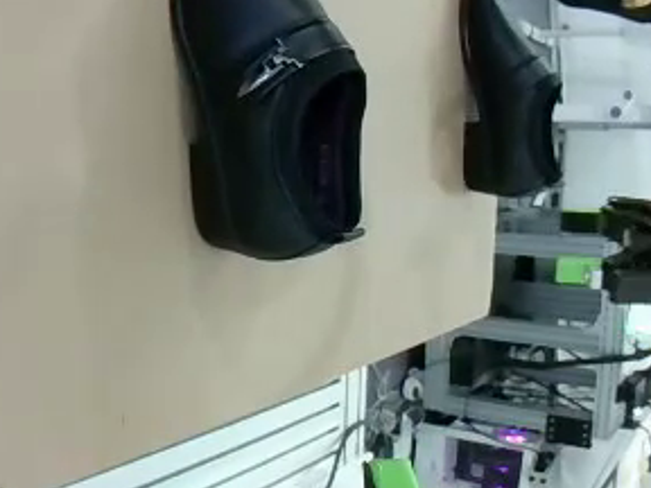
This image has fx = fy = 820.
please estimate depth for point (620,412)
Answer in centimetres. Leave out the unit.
240.4
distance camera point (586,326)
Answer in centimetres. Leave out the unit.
257.0
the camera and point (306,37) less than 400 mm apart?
No
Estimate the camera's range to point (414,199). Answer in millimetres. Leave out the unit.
790
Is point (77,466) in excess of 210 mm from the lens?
Yes
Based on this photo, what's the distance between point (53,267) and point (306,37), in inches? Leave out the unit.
7.9
